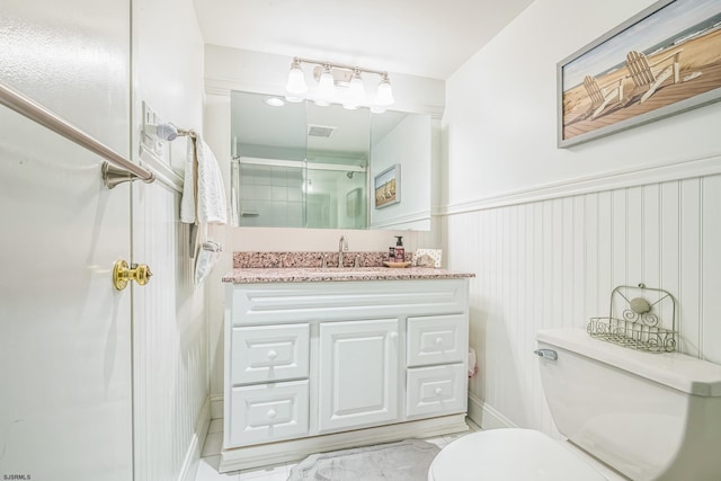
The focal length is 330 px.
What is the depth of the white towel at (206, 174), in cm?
125.1
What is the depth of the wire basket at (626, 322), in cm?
108.2
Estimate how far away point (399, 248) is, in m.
2.105
